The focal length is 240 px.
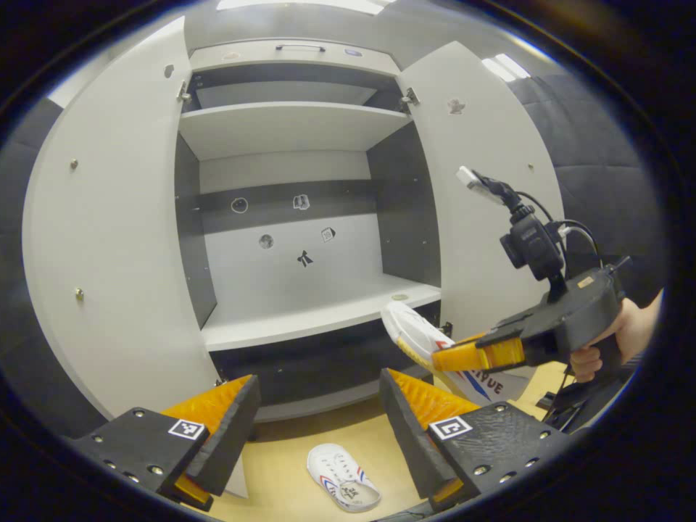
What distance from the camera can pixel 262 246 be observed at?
22.40 inches

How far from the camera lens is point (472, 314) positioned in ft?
1.356

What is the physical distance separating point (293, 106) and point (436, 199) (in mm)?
370

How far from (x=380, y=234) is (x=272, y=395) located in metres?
0.571

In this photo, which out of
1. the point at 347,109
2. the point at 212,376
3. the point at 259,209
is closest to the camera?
the point at 212,376

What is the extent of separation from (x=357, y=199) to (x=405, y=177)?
177 mm

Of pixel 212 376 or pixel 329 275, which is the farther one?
pixel 329 275

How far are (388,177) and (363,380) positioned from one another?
23.05 inches

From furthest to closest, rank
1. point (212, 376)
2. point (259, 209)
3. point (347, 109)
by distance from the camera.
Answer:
point (259, 209)
point (347, 109)
point (212, 376)

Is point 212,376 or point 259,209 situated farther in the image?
point 259,209

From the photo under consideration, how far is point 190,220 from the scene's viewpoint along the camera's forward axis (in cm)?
40.0

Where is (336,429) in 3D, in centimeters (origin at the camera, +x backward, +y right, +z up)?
(-39.6, -1.0, -43.7)

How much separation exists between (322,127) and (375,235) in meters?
0.387

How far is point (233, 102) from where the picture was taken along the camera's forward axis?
456 millimetres

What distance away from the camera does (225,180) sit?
51.4cm

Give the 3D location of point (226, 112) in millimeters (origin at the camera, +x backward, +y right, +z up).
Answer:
(-311, -221, 332)

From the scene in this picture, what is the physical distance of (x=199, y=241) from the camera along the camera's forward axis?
1.503 feet

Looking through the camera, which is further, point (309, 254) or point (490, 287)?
point (309, 254)

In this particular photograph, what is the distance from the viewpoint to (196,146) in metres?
0.406

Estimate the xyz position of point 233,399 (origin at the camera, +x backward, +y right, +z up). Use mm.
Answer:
(-97, -62, -90)

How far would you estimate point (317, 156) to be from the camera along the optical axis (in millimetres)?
611

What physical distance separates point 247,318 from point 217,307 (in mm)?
161

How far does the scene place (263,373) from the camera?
47.3cm
